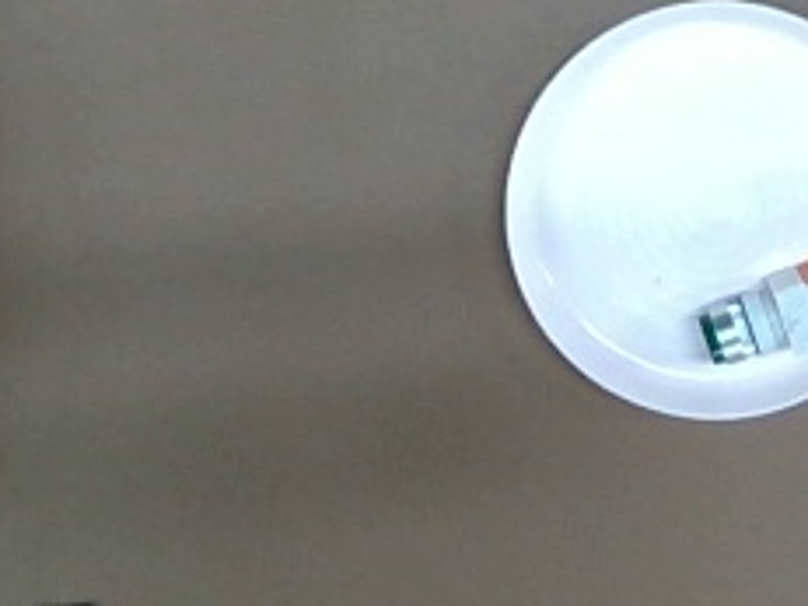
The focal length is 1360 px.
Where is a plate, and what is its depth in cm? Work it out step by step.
Position in the image: (715, 145)
Opposite edges: (718, 1), (718, 418)
Size in the image = 418 - 1 = 417 px
Real size ~ 18.4 cm
Depth = focal length * real size / size in the image = 1360 * 18.4 / 417 = 60.0 cm
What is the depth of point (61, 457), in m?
0.628
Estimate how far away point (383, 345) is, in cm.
61.9
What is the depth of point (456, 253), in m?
0.615
